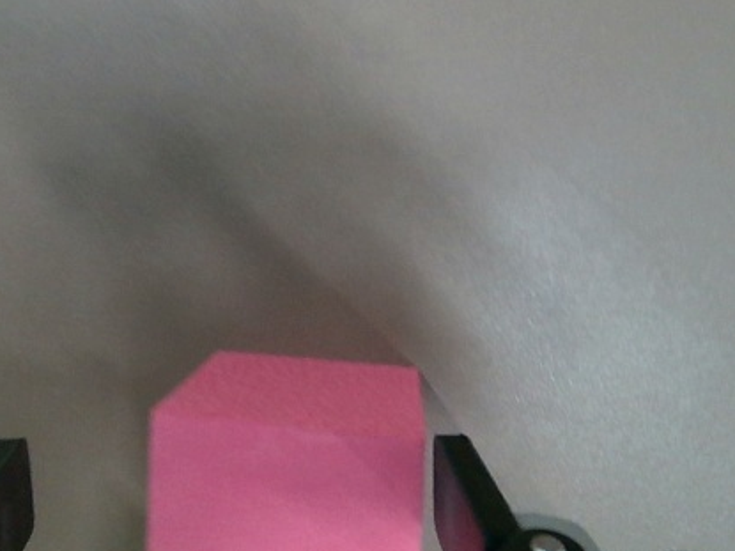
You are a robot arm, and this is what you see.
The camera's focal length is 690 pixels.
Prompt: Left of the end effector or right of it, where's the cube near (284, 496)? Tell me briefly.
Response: Confirmed: right.

